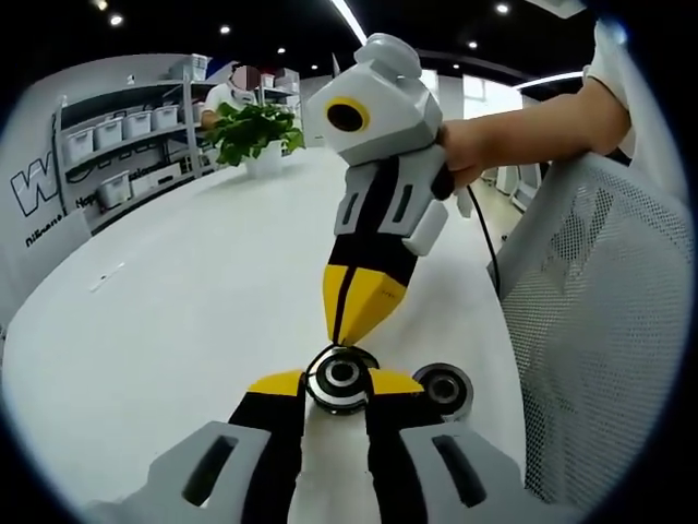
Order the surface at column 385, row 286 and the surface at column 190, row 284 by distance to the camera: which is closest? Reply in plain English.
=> That's the surface at column 385, row 286.
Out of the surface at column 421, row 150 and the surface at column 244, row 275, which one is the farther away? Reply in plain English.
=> I think the surface at column 244, row 275.
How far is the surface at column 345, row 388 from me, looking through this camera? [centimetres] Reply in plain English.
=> Close to 11.8 cm.
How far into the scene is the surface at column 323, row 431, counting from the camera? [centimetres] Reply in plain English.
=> Depth: 11.1 cm.
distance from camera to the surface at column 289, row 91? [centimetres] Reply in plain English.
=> The camera is 323.8 cm from the surface at column 289, row 91.
